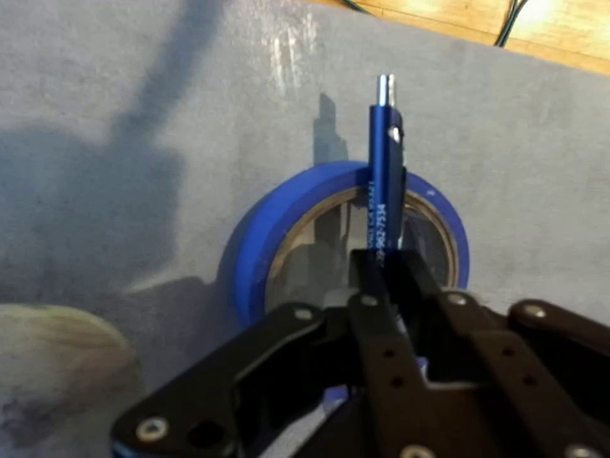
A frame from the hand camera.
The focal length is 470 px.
Input: Measure the straight-line distance from the spot at x=408, y=145 to the pen @ x=386, y=171. Answer in inches.
Output: 2.1in
Input: Out of the pen @ x=386, y=171 and the spot at x=351, y=305, which one is the farther away?
Output: the pen @ x=386, y=171
Input: What's the distance from my viewpoint to the spot at x=408, y=145? Answer in inches.
Output: 8.1in
Input: Say how far the spot at x=333, y=207 is from the spot at x=377, y=355. Answer in inches.
Output: 3.8in
Input: Please give distance of the spot at x=326, y=223 from the spot at x=351, y=305. Answer in inches.
Output: 2.7in
Input: What's the depth of the spot at x=219, y=177 in this frame? Answer in inches.
Output: 7.2in
